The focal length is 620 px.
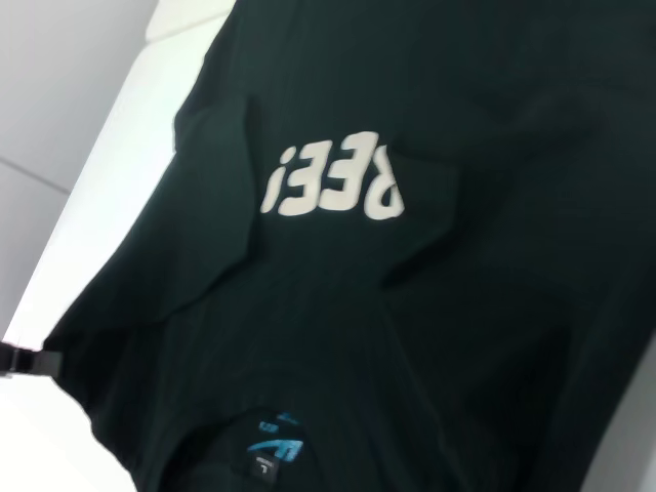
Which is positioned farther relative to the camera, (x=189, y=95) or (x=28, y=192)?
(x=28, y=192)

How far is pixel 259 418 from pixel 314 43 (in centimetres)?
29.8

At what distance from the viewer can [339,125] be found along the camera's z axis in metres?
0.428

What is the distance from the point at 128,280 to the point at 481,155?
1.084ft

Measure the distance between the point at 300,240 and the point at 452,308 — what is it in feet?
0.457

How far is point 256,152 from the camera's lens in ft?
1.601

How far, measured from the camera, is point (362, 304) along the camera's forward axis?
0.341 metres

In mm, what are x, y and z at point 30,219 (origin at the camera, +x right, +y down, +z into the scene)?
(-388, -35, 801)

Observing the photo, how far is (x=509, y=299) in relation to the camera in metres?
0.276

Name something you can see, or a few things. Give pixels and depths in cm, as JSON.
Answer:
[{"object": "shirt", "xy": [461, 309], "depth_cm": 29.0}, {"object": "label", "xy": [278, 447], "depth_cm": 33.9}]

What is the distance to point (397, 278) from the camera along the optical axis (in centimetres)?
33.0

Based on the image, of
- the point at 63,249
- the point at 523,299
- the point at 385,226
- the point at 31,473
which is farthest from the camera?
the point at 63,249

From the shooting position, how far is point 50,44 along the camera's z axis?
78.0 centimetres

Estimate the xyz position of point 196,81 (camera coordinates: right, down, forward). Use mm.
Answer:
(-137, -164, 618)

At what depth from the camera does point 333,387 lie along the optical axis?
0.326 m

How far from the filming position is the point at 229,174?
50.1 cm

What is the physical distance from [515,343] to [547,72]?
14.4 centimetres

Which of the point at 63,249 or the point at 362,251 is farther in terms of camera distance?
the point at 63,249
